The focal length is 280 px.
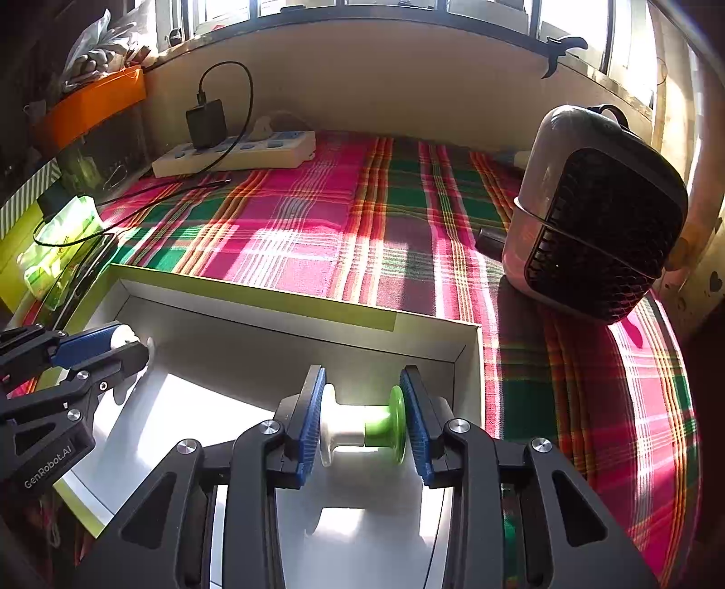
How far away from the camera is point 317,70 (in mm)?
299

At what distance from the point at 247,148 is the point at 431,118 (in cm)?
26.3

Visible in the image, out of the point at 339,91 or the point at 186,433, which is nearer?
the point at 186,433

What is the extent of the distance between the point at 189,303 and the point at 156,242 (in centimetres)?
12.3

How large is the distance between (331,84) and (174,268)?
341 millimetres

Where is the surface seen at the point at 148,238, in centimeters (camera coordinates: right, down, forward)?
(-21.2, -6.5, 21.4)

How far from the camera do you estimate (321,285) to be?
175 mm

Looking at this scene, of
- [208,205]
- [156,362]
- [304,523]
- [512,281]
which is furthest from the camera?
[208,205]

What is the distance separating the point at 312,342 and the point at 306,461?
7.9 cm

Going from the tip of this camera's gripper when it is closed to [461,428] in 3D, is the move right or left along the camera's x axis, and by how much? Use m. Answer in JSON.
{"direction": "right", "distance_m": 0.029}

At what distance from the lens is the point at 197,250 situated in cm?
19.7

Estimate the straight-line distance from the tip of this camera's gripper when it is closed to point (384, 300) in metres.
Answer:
0.057

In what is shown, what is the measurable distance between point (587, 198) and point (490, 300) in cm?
9.3

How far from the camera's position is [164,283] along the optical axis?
5.57 inches

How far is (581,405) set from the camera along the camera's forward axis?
122 millimetres

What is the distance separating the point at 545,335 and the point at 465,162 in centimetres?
27.1

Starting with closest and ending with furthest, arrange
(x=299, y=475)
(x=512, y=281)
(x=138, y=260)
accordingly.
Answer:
(x=299, y=475), (x=512, y=281), (x=138, y=260)

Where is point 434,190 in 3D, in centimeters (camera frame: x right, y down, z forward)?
(7.6, -11.6, 26.2)

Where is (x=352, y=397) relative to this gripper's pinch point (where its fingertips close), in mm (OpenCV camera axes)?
(-5, 8, -1)

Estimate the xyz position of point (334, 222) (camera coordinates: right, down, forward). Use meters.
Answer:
(-0.021, -0.066, 0.217)

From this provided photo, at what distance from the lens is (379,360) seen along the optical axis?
0.456ft

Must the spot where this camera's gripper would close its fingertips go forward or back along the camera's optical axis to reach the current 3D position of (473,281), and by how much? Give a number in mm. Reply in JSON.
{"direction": "forward", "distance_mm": 53}

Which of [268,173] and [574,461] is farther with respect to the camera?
[268,173]

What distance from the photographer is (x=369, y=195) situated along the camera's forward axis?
25.0 cm

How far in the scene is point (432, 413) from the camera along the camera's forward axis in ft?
0.268

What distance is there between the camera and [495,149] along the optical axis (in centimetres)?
34.8

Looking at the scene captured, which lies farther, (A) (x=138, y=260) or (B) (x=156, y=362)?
(A) (x=138, y=260)
